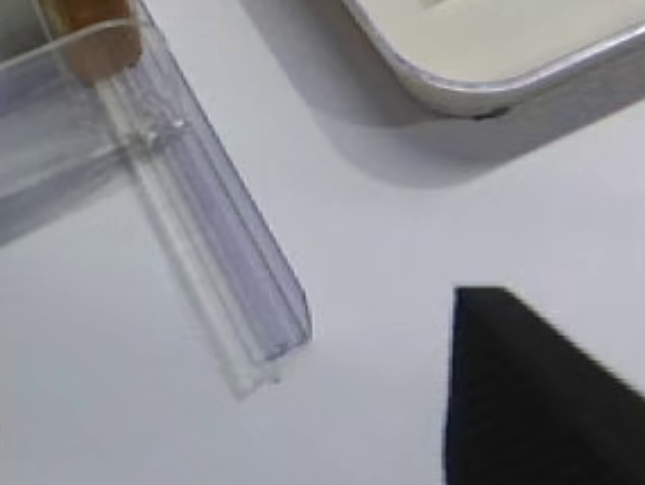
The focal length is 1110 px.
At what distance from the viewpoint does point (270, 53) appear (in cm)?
33.9

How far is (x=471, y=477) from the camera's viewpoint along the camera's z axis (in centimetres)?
11.4

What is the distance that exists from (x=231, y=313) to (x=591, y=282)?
95 mm

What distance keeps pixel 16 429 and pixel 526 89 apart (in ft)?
0.543

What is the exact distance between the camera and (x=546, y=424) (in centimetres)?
9.3

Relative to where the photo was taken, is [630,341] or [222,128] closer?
[630,341]

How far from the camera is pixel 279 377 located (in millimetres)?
292

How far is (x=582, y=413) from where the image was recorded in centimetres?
9.4

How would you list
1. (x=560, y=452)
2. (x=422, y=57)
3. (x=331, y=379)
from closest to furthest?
(x=560, y=452), (x=331, y=379), (x=422, y=57)

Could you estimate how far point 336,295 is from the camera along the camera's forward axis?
302 millimetres

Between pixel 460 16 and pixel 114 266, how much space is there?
0.131 metres

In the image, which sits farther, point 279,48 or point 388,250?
point 279,48

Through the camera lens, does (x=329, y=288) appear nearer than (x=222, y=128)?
Yes

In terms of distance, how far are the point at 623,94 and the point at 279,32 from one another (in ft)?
0.339

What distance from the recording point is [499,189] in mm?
317

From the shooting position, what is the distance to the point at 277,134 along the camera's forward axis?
325 millimetres

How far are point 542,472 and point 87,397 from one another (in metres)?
0.210

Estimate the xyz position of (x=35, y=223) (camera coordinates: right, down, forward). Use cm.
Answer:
(-8.2, -0.5, 31.2)

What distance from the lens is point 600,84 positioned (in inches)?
13.08

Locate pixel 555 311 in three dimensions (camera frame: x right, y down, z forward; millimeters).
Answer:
(60, 17, 301)

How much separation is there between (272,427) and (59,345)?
6.1cm

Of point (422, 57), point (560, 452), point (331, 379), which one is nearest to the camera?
point (560, 452)

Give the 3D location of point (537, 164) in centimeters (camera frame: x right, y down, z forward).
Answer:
(6.0, -2.2, 32.1)
